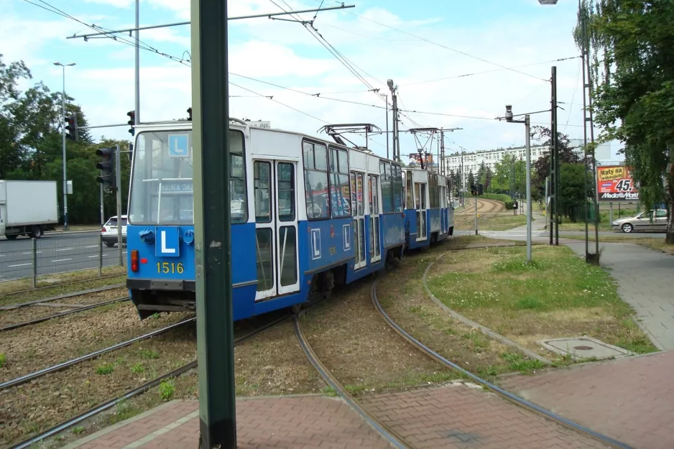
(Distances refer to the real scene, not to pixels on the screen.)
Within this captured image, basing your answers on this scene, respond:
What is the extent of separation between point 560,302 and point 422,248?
13.0 metres

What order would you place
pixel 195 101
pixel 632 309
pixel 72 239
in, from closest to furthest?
pixel 195 101 → pixel 632 309 → pixel 72 239

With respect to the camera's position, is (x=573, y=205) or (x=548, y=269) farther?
(x=573, y=205)

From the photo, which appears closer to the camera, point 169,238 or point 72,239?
point 169,238

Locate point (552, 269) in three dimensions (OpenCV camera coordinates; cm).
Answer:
(579, 121, 1500)

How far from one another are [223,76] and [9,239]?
37780 millimetres

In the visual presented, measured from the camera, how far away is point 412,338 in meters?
8.32

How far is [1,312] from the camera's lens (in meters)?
10.8

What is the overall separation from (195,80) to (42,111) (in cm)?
6018

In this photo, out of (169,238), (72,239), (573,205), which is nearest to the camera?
(169,238)

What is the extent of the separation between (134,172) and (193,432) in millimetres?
4684

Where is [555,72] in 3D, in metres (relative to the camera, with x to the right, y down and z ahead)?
(8.48, -5.90, 21.77)

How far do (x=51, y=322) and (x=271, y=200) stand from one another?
452cm

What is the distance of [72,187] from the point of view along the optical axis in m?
50.3

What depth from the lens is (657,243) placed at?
2383 centimetres

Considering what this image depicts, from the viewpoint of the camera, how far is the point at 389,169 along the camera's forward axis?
1595cm

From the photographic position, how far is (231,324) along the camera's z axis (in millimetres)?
4074

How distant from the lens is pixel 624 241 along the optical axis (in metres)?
26.5

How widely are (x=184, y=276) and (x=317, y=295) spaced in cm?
379

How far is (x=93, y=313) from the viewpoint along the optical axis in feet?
33.9

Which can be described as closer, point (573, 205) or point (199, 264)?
point (199, 264)

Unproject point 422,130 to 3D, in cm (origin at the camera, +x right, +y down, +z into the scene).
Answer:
(437, -483, 2873)

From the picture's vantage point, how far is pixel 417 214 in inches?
818
